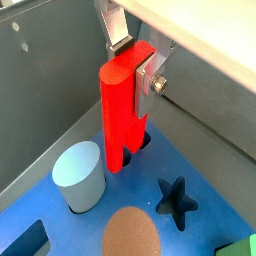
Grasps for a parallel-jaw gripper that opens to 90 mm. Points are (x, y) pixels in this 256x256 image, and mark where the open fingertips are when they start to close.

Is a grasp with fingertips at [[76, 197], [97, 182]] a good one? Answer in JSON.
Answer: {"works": false, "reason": "too_narrow"}

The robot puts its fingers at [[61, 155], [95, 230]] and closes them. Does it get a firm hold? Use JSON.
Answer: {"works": true}

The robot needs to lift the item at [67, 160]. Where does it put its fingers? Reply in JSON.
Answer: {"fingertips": [[58, 209], [112, 171]]}

